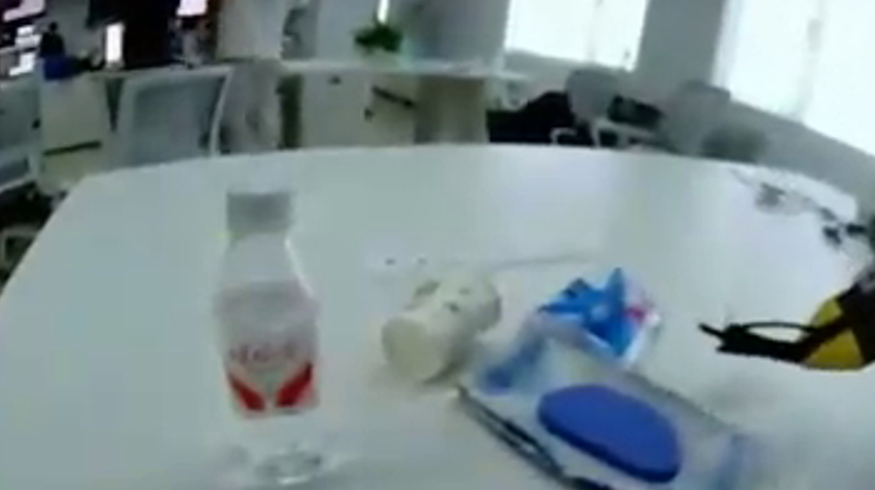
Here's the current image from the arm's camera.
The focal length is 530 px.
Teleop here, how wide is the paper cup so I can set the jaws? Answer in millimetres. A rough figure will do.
Approximately 59 millimeters
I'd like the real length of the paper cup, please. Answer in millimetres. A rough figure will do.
Approximately 103 millimeters
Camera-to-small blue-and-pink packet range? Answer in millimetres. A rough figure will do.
Approximately 500 millimeters
